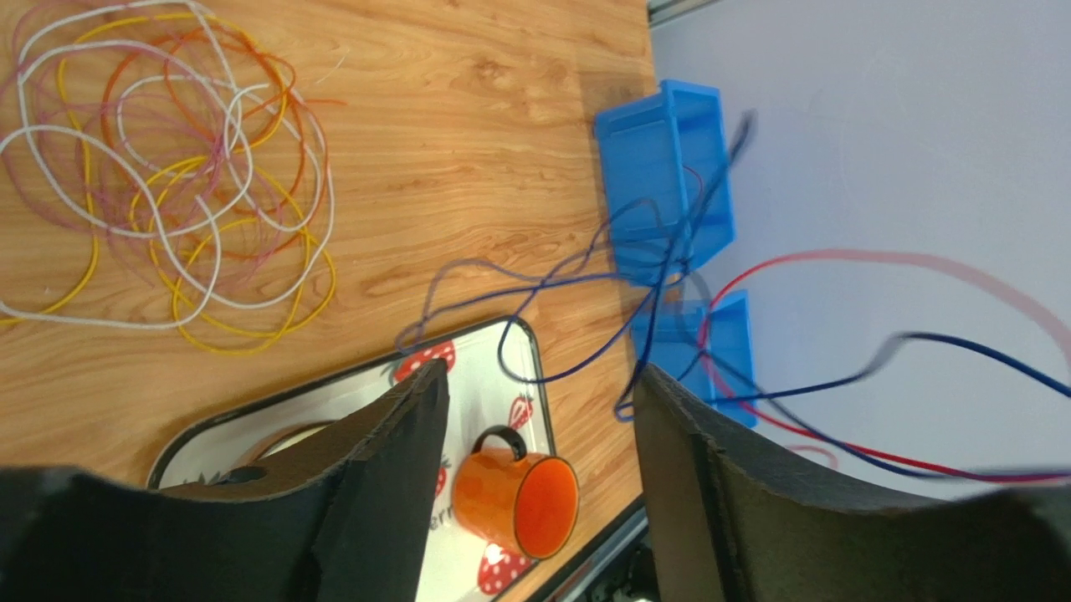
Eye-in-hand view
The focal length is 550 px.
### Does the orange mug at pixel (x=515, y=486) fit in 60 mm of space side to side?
No

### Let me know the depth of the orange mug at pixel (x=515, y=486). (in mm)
453

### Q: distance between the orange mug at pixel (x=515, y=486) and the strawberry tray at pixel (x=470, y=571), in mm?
129

